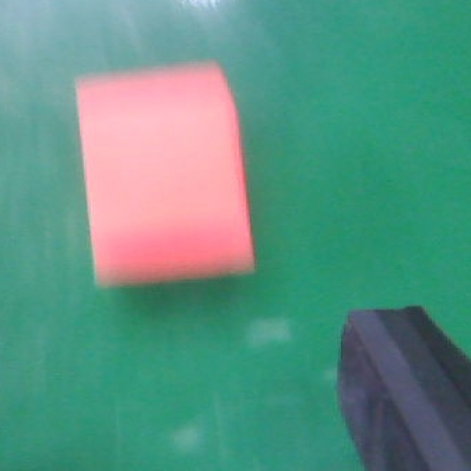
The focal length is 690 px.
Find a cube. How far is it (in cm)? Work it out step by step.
Position in the image: (164, 172)
Endpoints: (85, 183), (244, 165)
Span in the image = sqrt((244 - 85)^2 + (183 - 165)^2) = 160 px
True span: about 3.5 cm
Depth = focal length * true span / span in the image = 690 * 3.5 / 160 = 15.1 cm
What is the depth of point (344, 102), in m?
0.182
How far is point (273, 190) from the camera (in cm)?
18.1
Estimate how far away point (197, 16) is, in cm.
18.5
